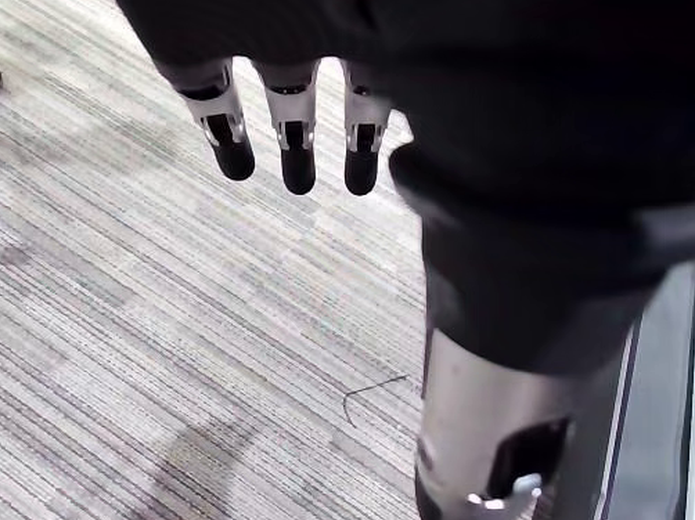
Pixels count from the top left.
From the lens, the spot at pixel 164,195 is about 642 millimeters away.
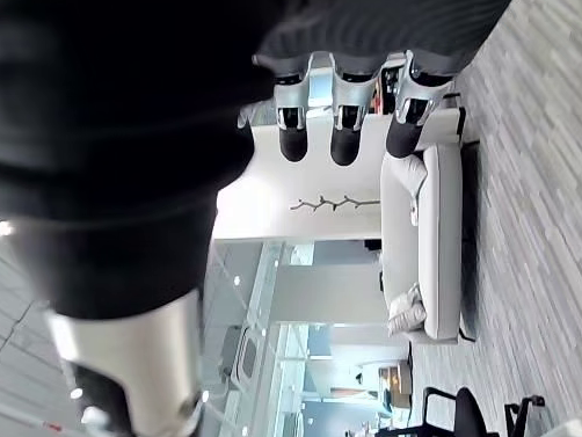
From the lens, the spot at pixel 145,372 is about 75 millimeters away.
